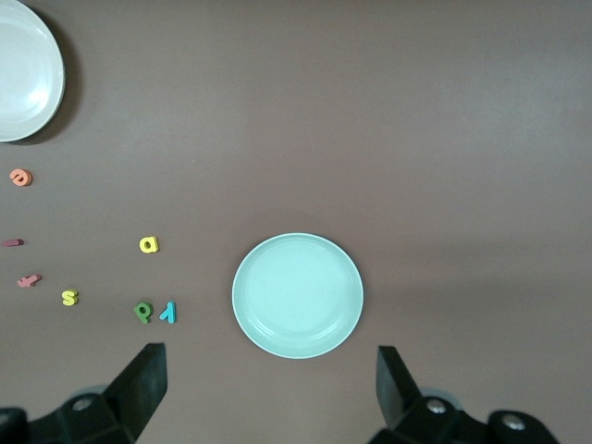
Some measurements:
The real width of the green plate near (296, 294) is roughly 7.9in.
